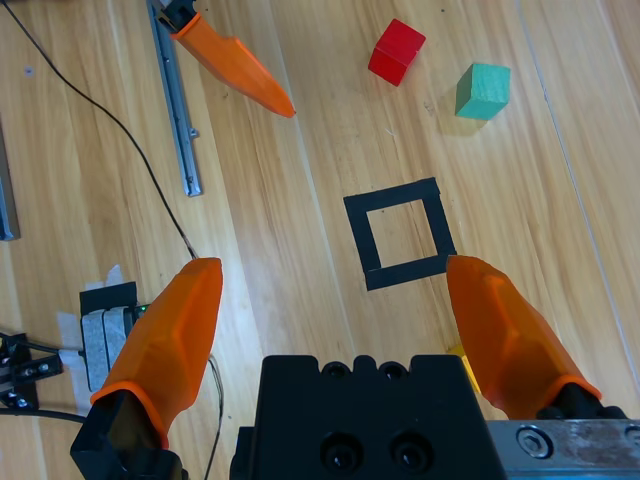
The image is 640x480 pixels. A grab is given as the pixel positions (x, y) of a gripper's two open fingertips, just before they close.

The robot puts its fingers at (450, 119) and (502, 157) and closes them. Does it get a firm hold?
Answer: No

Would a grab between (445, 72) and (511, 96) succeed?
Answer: Yes

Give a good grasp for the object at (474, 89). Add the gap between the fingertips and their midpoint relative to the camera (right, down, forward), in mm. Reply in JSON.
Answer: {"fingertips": [[451, 77], [502, 116]], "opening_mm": 70, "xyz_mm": [172, -166, 428]}

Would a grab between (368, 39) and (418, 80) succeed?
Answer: Yes

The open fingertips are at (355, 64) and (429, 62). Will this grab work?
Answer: Yes

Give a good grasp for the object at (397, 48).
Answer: [[369, 44], [417, 74]]

